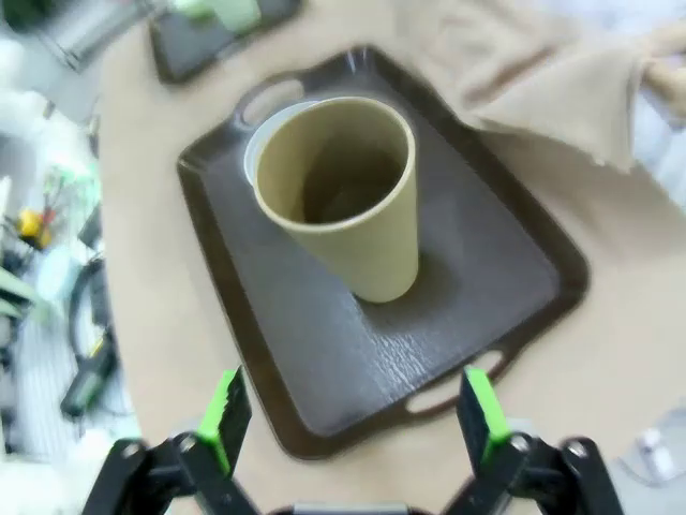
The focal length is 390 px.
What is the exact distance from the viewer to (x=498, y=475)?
0.256 ft

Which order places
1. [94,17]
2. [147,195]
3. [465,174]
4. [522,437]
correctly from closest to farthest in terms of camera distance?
[522,437], [465,174], [147,195], [94,17]

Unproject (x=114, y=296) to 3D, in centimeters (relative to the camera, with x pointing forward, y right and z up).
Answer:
(42.3, -29.0, -3.8)

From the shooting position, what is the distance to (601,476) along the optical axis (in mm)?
70

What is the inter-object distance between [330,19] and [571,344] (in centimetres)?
53.9

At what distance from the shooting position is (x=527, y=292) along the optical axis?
11.77 inches

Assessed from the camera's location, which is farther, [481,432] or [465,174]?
[465,174]

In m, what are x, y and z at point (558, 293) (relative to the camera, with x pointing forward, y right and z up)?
(0.290, 0.175, -0.022)

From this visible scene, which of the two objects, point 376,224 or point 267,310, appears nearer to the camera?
point 376,224

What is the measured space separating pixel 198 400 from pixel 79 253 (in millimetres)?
561

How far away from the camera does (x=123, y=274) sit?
0.431 metres

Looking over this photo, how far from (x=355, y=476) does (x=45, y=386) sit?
692 millimetres

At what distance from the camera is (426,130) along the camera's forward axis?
1.253 feet

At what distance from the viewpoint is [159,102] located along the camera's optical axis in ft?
1.814

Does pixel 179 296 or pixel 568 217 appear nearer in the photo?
pixel 568 217

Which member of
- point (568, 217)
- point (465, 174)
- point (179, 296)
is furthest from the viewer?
point (179, 296)

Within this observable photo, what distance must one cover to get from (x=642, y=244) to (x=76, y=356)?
0.840 m

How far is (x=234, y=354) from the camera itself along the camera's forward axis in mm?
351

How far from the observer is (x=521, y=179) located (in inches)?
13.30

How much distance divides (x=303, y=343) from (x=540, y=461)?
0.264 m

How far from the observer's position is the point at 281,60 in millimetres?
498

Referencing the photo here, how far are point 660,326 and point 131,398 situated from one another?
527 millimetres

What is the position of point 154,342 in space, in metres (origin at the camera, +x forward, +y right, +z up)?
(0.381, -0.209, -0.083)
